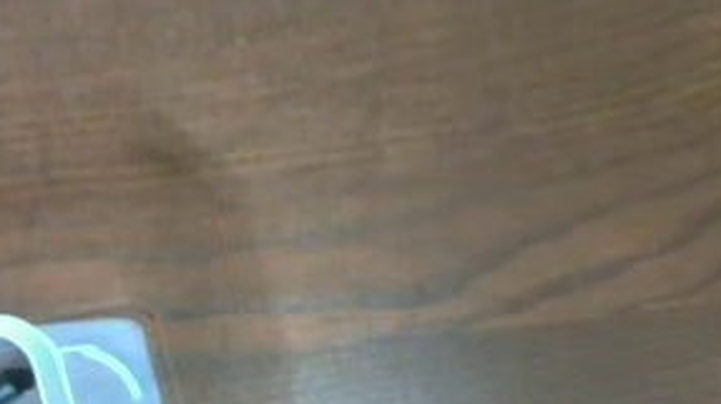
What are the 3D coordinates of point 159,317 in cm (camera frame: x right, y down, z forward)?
(-8.4, 5.0, 37.0)

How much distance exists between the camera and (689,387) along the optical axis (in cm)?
33.0

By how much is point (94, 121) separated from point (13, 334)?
0.098 metres

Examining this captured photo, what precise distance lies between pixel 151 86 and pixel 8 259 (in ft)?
0.315

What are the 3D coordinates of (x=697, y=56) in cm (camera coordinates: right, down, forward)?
(14.4, -6.4, 33.6)

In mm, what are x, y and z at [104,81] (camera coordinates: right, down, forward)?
(-104, -50, 378)

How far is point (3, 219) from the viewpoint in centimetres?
38.3

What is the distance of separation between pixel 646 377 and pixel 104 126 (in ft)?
0.840

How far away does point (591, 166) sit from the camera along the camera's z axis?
1.122 ft

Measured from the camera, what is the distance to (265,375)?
362 mm

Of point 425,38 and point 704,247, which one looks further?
point 425,38

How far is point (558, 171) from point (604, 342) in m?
0.077

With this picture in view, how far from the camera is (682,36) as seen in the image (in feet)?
1.109

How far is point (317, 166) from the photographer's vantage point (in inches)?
14.23

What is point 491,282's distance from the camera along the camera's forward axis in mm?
347

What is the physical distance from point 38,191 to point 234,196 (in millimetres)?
83

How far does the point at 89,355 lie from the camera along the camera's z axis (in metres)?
0.374

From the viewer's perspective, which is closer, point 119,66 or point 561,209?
point 561,209

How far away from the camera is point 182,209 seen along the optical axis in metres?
0.370

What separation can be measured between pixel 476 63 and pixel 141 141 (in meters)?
0.146

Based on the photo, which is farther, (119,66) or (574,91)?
(119,66)
